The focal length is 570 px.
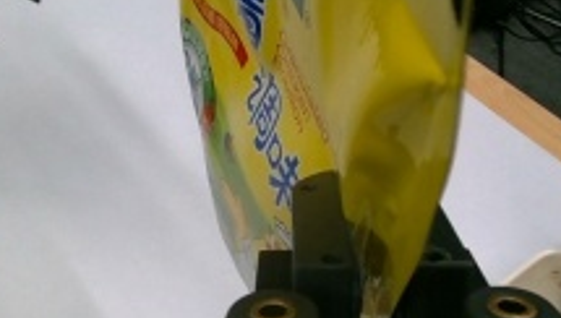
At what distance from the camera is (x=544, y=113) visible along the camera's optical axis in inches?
21.32

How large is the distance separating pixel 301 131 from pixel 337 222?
3.3 centimetres

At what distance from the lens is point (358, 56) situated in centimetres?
7.4

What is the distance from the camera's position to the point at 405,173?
2.81 inches

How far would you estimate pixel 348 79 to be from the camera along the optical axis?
0.077 m

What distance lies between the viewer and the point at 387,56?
0.068 meters

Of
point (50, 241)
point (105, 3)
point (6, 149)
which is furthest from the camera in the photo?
point (105, 3)

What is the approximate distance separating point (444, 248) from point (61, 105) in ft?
1.489

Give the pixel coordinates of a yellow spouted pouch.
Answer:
(330, 22)

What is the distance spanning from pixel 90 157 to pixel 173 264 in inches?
4.70

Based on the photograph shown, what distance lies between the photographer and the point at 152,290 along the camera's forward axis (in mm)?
370

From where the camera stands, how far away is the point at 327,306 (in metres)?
0.077

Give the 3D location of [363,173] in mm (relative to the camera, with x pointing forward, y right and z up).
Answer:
(78, 12, -2)

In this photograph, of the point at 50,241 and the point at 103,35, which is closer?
the point at 50,241

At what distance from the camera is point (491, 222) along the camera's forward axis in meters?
0.430

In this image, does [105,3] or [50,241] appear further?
[105,3]

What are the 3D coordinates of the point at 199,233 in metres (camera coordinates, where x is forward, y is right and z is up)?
(0.404, -0.056, -0.053)

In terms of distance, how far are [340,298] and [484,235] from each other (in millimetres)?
376
